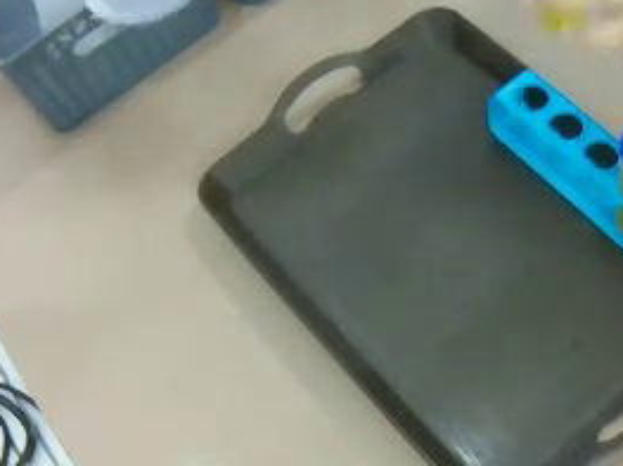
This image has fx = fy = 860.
[request] What's the depth to the table near (65,233), in cm? Use a full sentence.
[reply] Seen from the camera, the table near (65,233) lies at a depth of 77.5 centimeters.
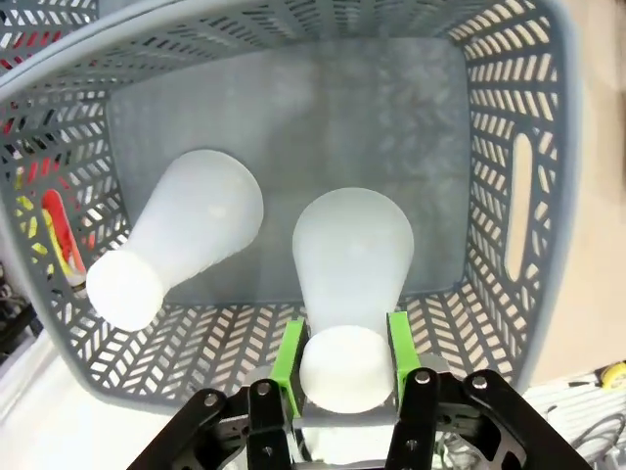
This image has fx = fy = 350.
[request] What's the depth to the spot at pixel (548,390), in cm? Use a full sentence.
[reply] Seen from the camera, the spot at pixel (548,390) lies at a depth of 51.4 centimeters.
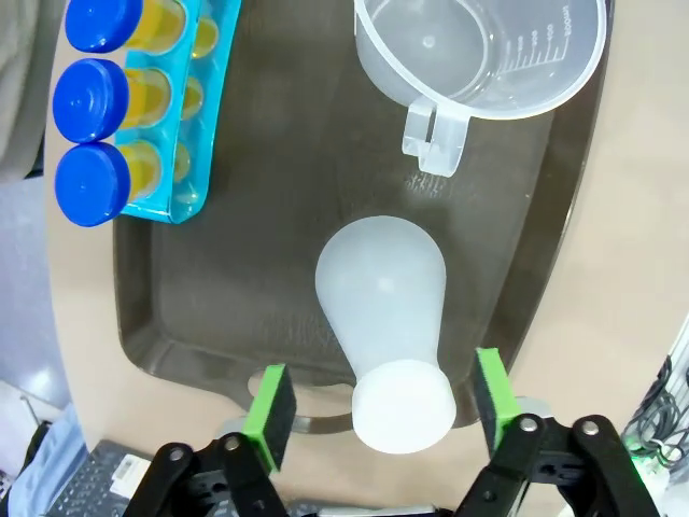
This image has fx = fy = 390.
[request] What's the depth to the flask near (382,297), in cm? Use a full sentence.
[reply] Seen from the camera, the flask near (382,297) lies at a depth of 17.8 centimeters.
